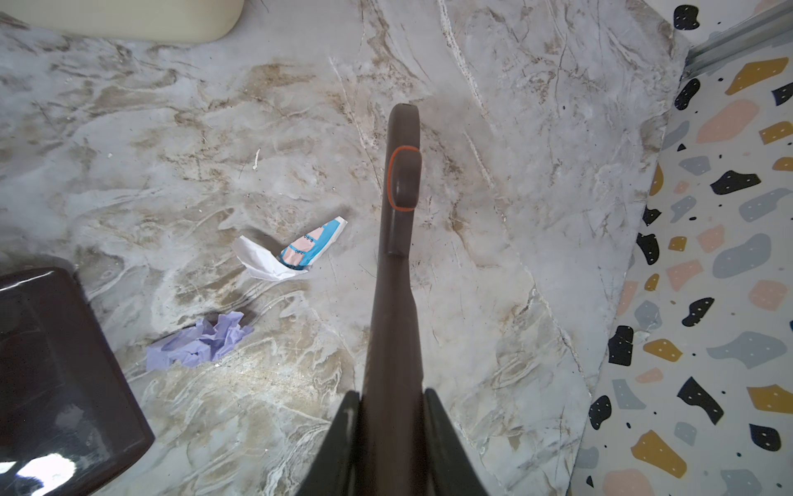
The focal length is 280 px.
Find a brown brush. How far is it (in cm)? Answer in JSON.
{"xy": [401, 193], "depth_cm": 14.1}
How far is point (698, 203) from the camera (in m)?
0.402
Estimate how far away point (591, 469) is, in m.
0.415
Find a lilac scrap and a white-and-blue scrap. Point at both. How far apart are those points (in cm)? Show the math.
Lilac scrap: at (201, 341), depth ≈ 24.9 cm
White-and-blue scrap: at (291, 253), depth ≈ 26.9 cm
Difference across the image ≈ 10.4 cm
Depth difference = 26.9 − 24.9 = 2.0 cm
Distance = √(difference across the image² + depth difference²) = √(10.4² + 2.0²) = 10.6 cm
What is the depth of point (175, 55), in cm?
24.0
